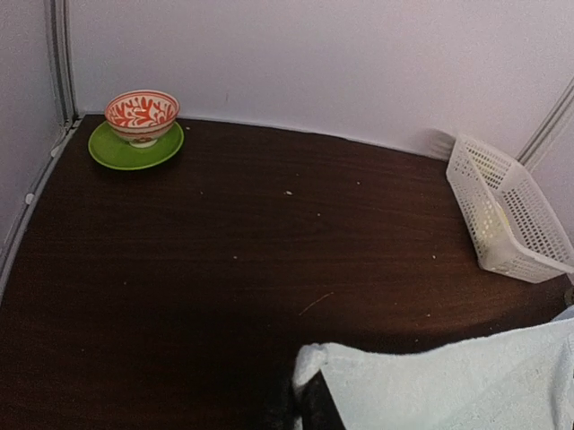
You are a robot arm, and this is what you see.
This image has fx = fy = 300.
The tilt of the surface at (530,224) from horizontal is 77°.
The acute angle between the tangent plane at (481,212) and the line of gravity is 22°.
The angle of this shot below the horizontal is 45°.
